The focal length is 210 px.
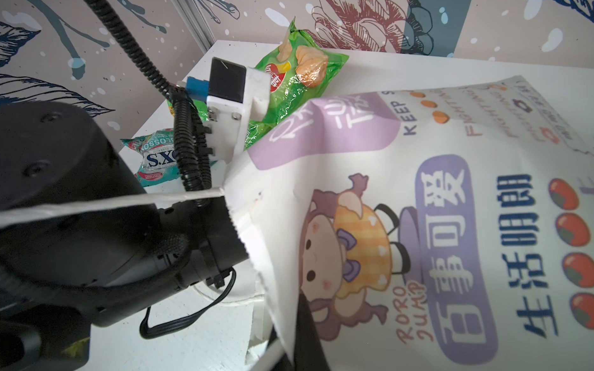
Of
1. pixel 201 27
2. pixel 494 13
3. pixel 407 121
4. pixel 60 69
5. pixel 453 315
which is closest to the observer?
pixel 453 315

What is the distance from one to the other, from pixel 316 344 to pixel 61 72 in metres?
0.665

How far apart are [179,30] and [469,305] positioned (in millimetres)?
780

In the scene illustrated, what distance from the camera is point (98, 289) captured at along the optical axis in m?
0.096

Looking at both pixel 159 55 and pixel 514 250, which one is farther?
pixel 159 55

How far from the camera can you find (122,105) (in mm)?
532

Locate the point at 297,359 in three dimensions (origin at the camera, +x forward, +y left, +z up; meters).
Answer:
(0.062, 0.000, -0.047)

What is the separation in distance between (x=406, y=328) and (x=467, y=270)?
38 mm

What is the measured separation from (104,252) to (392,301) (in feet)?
0.424

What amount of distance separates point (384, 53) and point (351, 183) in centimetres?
40.7

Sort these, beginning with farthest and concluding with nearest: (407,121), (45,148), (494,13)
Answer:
1. (494,13)
2. (407,121)
3. (45,148)

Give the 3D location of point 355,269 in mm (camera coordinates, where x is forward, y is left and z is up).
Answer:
(107, -29, -39)

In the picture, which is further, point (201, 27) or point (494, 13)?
point (201, 27)

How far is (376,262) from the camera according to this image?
0.107m

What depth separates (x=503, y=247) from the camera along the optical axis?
9.9 centimetres

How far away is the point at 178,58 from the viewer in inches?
23.86

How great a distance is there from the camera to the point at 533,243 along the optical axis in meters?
0.097

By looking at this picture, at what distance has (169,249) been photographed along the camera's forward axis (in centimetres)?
12.3

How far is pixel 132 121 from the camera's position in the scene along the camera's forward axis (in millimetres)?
561

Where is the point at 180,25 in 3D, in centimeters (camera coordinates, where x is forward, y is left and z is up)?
(58.2, 32.3, 41.7)

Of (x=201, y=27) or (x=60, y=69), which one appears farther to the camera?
(x=201, y=27)

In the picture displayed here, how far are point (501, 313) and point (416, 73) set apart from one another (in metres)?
0.380

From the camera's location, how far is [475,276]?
9.9 cm
